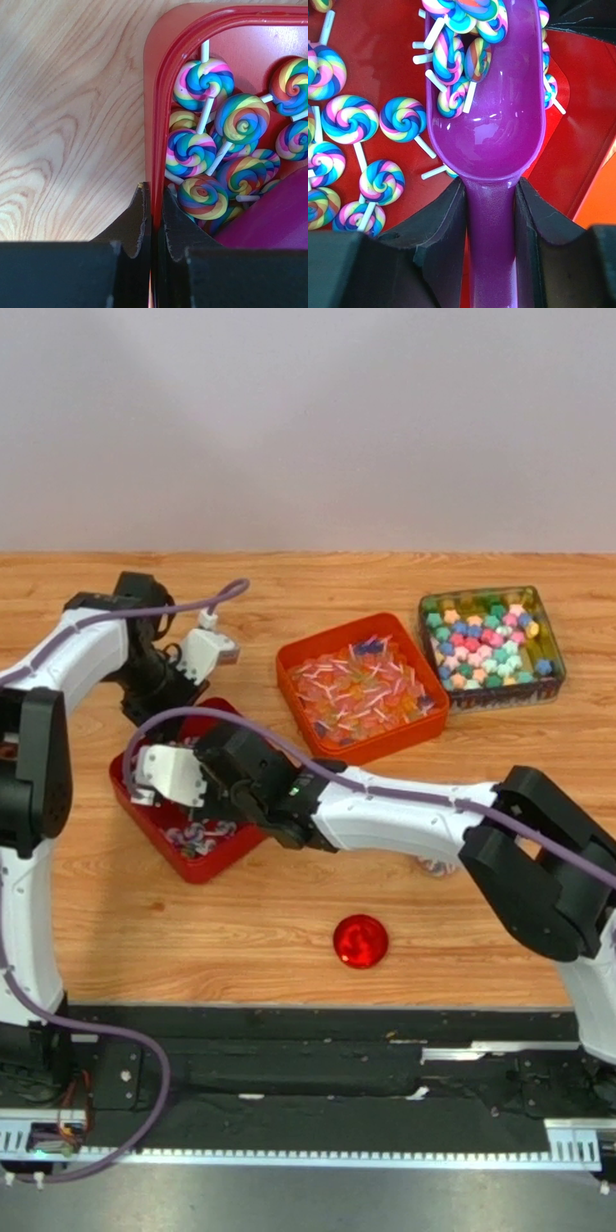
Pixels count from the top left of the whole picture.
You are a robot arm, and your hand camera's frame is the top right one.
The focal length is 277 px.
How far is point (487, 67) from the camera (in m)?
0.125
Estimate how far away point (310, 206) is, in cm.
14.9
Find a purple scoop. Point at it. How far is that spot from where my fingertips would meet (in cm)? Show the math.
Where the fingertips would meet: at (487, 184), depth ≈ 14.9 cm
Purple scoop: at (495, 128), depth ≈ 12.7 cm
Forward = object depth - fingertip depth = 12.7 - 14.9 = -2.2 cm
Right of the fingertips ≈ 0.4 cm
Down from the fingertips ≈ -2.9 cm
Straight-line distance = √(forward² + right² + down²) = √((-2.2)² + 0.4² + (-2.9)²) = 3.7 cm
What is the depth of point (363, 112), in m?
0.149
